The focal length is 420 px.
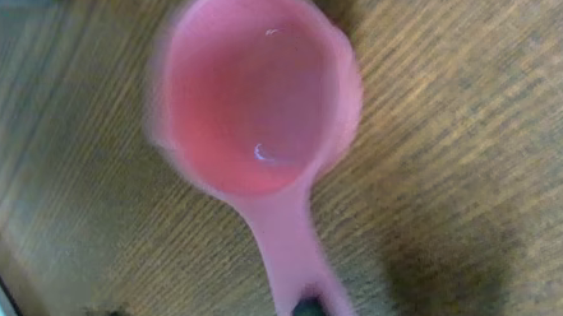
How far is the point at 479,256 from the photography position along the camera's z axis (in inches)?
3.67

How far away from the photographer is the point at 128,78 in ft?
0.472

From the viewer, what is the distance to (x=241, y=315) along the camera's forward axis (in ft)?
0.451

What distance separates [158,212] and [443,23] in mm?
110

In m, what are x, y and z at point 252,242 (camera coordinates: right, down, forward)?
(-0.009, 0.027, 0.129)

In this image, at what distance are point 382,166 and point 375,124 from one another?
0.034 feet

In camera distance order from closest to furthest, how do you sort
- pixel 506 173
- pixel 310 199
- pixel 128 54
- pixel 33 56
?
pixel 506 173, pixel 310 199, pixel 128 54, pixel 33 56

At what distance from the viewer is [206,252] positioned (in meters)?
0.141

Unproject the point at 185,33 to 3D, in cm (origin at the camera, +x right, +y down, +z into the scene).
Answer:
(-2.2, -2.9, 9.8)

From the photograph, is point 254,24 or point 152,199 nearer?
point 254,24

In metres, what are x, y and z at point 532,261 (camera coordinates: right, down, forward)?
(0.055, 0.023, 0.087)

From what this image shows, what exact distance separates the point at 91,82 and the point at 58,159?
4.4 centimetres

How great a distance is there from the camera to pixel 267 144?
10.5 centimetres

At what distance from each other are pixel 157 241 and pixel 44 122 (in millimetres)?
75

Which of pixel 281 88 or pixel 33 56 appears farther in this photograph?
pixel 33 56

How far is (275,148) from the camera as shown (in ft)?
0.344

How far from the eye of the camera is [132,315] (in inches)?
6.76

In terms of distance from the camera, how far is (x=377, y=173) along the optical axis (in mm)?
103

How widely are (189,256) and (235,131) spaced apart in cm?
6.1

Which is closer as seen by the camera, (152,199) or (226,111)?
(226,111)

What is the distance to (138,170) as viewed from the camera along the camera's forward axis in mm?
151

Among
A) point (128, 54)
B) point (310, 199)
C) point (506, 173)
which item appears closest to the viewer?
point (506, 173)

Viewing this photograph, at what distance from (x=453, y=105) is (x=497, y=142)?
12 mm
